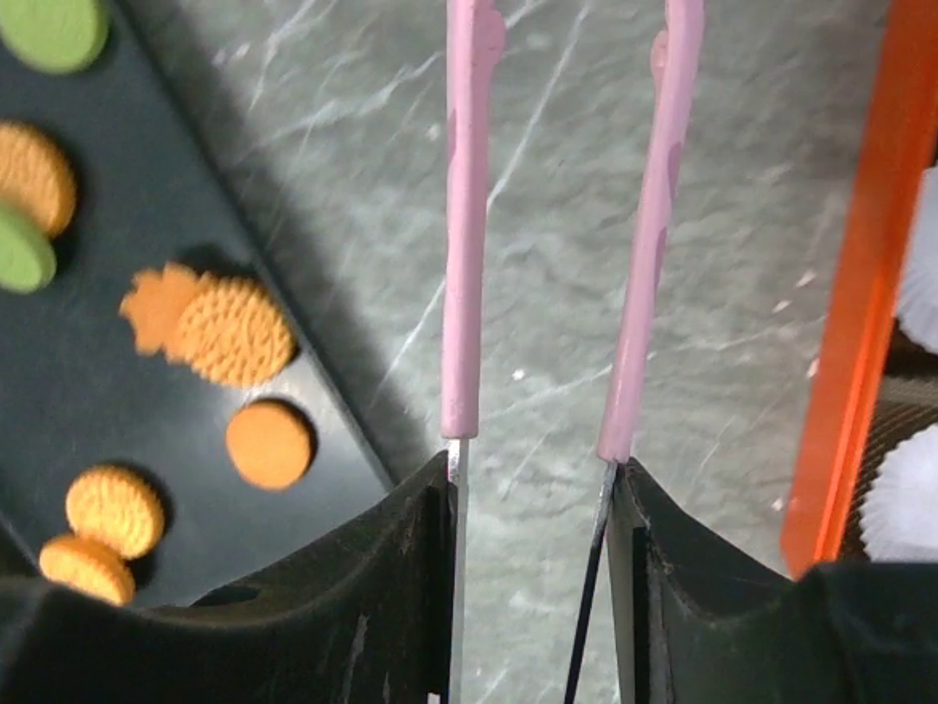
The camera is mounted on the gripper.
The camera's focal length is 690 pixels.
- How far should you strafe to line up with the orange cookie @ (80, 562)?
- From here, 235 mm left.
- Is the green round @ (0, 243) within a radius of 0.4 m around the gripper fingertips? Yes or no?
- Yes.
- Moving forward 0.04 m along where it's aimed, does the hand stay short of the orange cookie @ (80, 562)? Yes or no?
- Yes.
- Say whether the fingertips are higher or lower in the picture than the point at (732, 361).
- The fingertips are lower in the picture.
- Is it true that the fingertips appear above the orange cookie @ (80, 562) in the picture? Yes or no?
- Yes.
